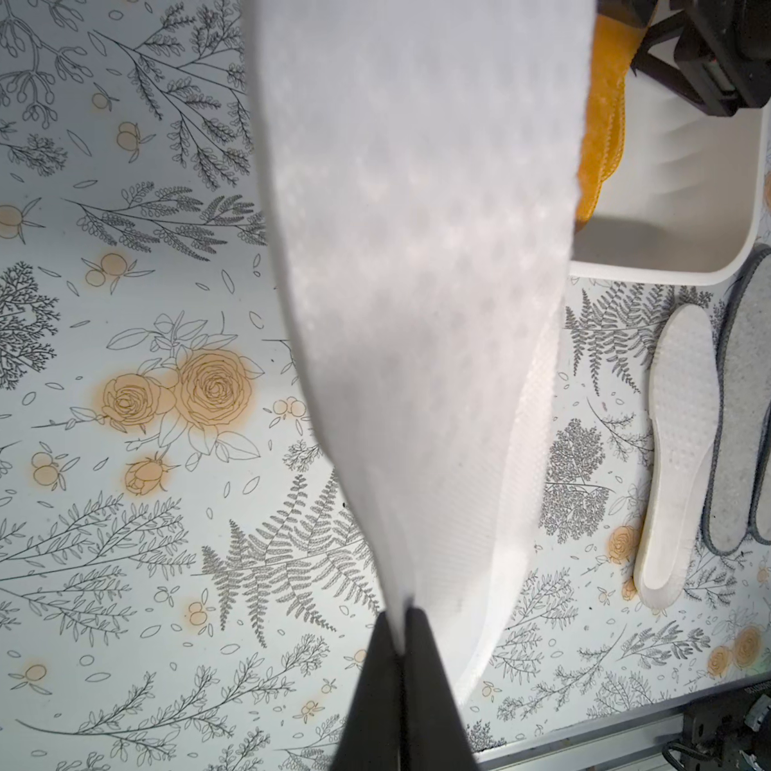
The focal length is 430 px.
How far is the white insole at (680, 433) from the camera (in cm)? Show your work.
Physical size ≈ 24.2 cm
Edge pixels: (668, 605), (690, 305)
Size in the image = √((690 − 668)² + (605 − 305)²) = 301 px
Depth = focal length × physical size ÷ size in the image = 430 × 24.2 ÷ 301 = 34.6 cm
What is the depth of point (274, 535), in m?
0.26
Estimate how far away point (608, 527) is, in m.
0.35
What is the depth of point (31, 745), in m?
0.23
